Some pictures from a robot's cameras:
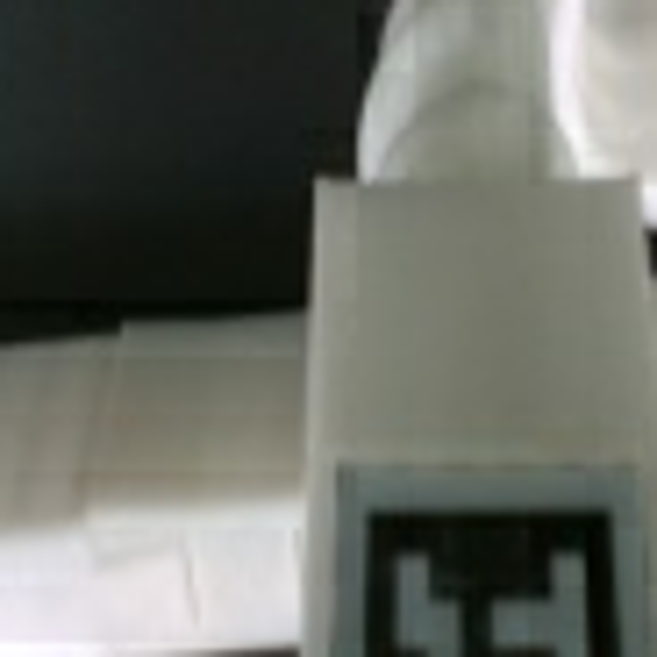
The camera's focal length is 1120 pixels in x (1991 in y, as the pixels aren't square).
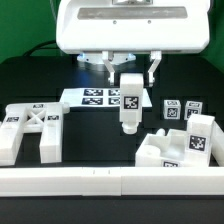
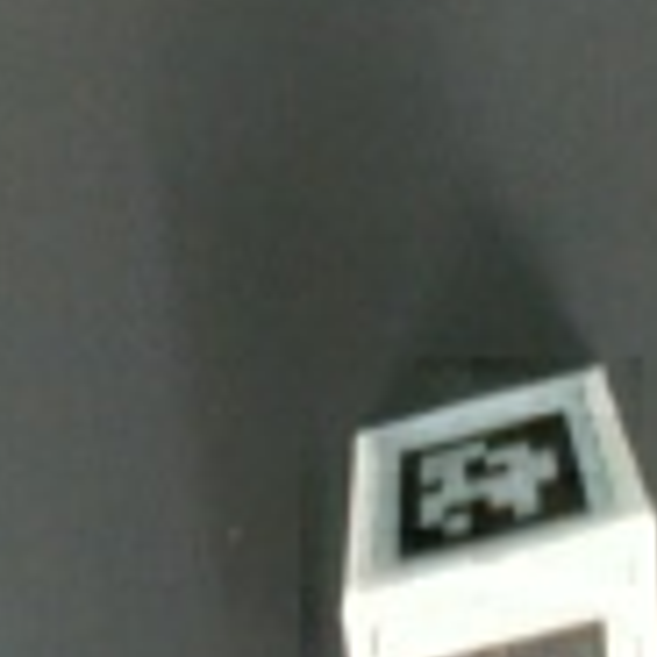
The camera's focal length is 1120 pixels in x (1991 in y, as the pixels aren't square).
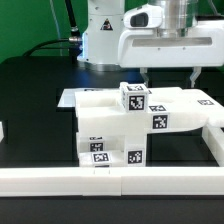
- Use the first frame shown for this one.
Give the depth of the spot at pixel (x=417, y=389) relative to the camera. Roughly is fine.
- 8 centimeters
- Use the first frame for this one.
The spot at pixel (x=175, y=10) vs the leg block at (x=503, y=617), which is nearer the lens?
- The leg block at (x=503, y=617)
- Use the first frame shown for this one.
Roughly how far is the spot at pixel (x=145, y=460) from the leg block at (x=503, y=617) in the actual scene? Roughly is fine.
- 13 centimeters
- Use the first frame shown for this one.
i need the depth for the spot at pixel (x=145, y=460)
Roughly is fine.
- 20 centimeters
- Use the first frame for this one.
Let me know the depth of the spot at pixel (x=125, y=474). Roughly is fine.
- 20 centimeters
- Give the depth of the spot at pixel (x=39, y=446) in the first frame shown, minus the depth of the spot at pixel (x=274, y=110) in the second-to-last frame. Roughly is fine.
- 8 centimeters
